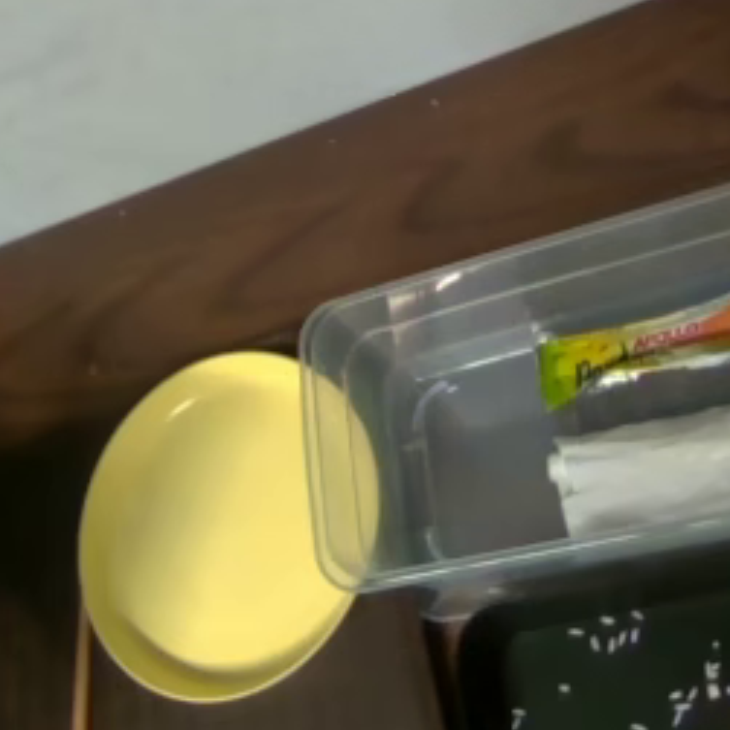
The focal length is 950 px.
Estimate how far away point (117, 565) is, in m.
0.547
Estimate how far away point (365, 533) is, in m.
0.426
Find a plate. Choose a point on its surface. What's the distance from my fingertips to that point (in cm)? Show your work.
Where the fingertips would meet: pixel (385, 589), depth ≈ 9.5 cm
Plate: pixel (216, 609), depth ≈ 51.4 cm
Ahead = object depth − fingertip depth = 51.4 − 9.5 = 41.9 cm
Right of the fingertips ≈ -9.3 cm
Down from the fingertips ≈ 16.5 cm
Distance = √(ahead² + right² + down²) = √(41.9² + (-9.3)² + 16.5²) = 46.0 cm
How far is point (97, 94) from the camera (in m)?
0.584
